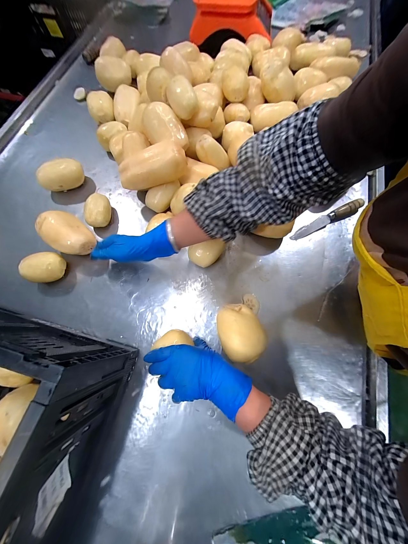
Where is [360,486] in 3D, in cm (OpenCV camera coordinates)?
(16.4, 22.4, 19.5)

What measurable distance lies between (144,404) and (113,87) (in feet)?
3.250

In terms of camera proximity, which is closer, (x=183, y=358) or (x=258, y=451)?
(x=258, y=451)

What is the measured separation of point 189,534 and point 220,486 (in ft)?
0.268

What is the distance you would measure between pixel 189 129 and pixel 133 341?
54.8cm

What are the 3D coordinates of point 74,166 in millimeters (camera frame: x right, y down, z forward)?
(-344, -281, 495)

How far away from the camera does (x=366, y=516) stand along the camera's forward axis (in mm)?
181

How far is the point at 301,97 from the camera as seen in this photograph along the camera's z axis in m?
0.559

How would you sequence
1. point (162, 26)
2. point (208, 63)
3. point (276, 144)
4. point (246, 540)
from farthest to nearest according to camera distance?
point (162, 26) → point (208, 63) → point (246, 540) → point (276, 144)

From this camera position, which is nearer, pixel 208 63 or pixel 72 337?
pixel 72 337

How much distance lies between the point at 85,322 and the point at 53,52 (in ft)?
5.843

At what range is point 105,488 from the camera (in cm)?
32.7

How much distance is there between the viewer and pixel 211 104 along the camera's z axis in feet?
1.489

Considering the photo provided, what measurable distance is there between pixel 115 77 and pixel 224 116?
42.5 centimetres

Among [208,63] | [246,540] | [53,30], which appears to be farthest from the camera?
[53,30]

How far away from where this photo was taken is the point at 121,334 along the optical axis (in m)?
0.403

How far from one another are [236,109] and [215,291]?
52.0 centimetres

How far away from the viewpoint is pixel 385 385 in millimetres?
351

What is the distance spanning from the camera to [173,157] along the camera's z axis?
405 millimetres

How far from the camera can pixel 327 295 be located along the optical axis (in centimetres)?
42.6

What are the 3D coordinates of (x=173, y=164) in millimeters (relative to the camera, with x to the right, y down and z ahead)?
(-69, -241, 416)

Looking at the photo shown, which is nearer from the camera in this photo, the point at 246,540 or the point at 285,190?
the point at 285,190

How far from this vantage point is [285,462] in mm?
218
